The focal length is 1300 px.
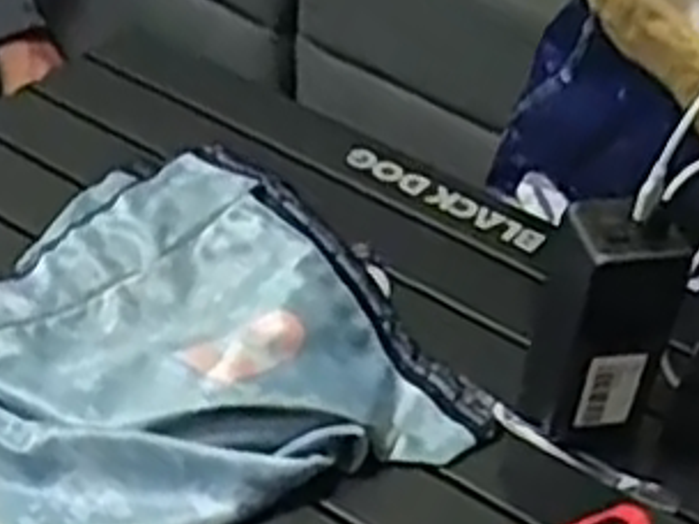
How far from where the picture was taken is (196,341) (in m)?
0.714

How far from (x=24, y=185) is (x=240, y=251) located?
0.171 metres

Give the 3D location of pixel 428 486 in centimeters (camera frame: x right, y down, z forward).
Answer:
(4.2, 11.8, 68.0)

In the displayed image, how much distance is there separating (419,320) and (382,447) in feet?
0.401

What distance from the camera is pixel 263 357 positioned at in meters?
0.673

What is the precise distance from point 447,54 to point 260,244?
60.7 cm

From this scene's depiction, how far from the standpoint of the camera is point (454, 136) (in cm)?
129.3

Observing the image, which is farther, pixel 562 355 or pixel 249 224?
pixel 249 224

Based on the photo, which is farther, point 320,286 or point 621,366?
point 320,286

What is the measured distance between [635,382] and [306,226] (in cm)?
21.9

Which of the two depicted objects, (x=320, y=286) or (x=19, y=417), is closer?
(x=19, y=417)

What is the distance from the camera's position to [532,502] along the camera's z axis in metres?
0.671

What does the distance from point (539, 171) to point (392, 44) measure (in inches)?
19.74

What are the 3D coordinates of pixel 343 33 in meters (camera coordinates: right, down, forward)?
(-0.006, -0.234, 1.375)

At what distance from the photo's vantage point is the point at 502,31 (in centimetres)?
124.0

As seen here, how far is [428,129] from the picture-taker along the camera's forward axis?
1.307 m

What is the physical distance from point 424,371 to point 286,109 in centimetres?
25.2

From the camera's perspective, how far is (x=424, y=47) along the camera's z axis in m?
1.328

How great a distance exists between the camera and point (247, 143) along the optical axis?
0.909m

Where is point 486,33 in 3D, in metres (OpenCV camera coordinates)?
(0.129, -0.214, 1.258)

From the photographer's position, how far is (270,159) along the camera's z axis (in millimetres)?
908
